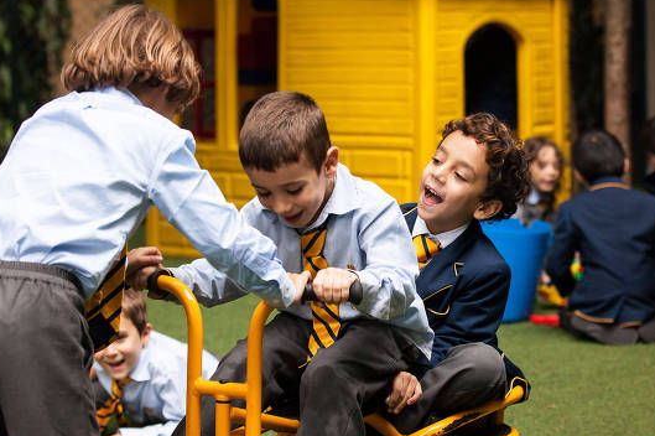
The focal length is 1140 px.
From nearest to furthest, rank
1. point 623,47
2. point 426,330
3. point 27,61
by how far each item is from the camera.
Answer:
1. point 426,330
2. point 623,47
3. point 27,61

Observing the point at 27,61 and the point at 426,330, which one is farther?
the point at 27,61

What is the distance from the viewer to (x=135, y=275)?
274 cm

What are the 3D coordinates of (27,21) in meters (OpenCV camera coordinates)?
(-2.53, -1.66, 9.57)

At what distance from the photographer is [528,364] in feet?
16.2

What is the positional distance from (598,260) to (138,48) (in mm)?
3309

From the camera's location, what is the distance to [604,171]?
5.40m

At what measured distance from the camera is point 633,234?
17.3 ft

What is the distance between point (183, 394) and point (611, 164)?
2.42 m

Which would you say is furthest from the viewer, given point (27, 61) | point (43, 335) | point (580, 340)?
point (27, 61)

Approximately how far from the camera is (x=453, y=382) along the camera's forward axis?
2.74 meters

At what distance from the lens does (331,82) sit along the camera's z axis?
6916 millimetres

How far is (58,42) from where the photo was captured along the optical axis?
9.60 meters

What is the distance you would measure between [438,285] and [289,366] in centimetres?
45

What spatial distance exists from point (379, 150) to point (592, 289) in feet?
5.96

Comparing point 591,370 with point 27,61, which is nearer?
point 591,370

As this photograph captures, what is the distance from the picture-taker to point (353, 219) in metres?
2.69

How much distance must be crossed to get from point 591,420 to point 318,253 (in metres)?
1.87

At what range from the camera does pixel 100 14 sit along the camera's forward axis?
9.54 meters

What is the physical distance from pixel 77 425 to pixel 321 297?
0.58m

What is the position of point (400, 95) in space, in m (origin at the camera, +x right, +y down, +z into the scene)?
(0.43, -0.71, 6.66)

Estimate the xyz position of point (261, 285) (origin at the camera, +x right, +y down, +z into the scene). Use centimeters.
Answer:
(-14, 14, 240)
